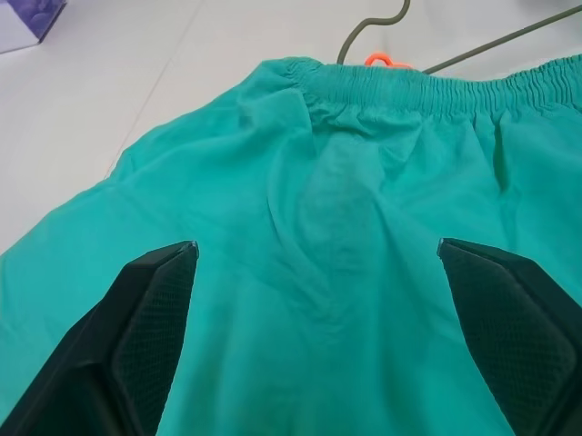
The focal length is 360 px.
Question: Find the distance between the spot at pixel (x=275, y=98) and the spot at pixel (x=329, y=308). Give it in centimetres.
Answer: 13.8 cm

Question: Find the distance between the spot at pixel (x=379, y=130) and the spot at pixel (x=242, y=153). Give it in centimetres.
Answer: 8.3 cm

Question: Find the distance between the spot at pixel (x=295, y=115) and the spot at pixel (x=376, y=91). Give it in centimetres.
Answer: 5.3 cm

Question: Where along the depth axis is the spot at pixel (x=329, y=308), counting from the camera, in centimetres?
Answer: Roughly 16.0 cm from the viewpoint.

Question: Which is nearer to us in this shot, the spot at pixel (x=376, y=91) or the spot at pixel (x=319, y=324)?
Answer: The spot at pixel (x=319, y=324), it seems.

